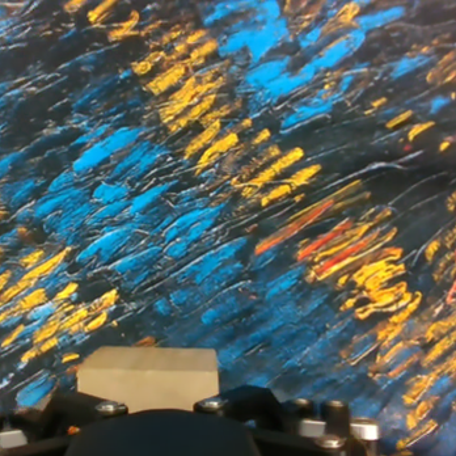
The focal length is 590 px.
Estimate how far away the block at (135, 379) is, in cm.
24.1
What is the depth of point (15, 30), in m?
0.305
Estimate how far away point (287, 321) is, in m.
0.293
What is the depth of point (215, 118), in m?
0.297
